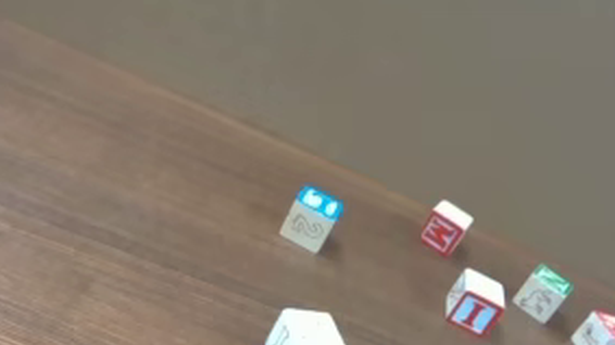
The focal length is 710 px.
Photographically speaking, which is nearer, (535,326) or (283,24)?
(535,326)

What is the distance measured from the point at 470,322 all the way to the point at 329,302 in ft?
0.353

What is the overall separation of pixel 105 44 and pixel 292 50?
0.534 feet

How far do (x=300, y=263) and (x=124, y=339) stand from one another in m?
0.156

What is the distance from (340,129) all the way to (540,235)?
0.689 ft

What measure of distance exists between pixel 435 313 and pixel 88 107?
0.980 feet

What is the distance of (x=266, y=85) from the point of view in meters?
0.613

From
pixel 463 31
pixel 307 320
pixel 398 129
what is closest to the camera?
pixel 307 320

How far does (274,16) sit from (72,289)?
1.021ft

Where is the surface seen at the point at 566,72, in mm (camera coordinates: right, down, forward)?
(211, -81, 586)

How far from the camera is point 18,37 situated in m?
0.586

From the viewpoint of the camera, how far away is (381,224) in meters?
0.571

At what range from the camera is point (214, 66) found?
0.611 metres

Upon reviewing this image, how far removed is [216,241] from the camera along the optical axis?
45.4 centimetres

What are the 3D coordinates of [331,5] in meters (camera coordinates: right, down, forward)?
(0.019, -0.135, 0.579)

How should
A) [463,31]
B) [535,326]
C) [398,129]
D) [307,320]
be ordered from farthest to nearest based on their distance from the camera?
[398,129]
[463,31]
[535,326]
[307,320]

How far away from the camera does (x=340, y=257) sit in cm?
50.4

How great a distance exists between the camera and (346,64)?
599 mm

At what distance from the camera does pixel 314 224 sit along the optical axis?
19.07 inches

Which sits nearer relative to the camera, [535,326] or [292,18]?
[535,326]

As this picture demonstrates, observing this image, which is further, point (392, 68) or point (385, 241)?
point (392, 68)

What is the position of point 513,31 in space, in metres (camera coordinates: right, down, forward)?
(0.165, -0.113, 0.576)

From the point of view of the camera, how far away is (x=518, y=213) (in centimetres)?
64.4
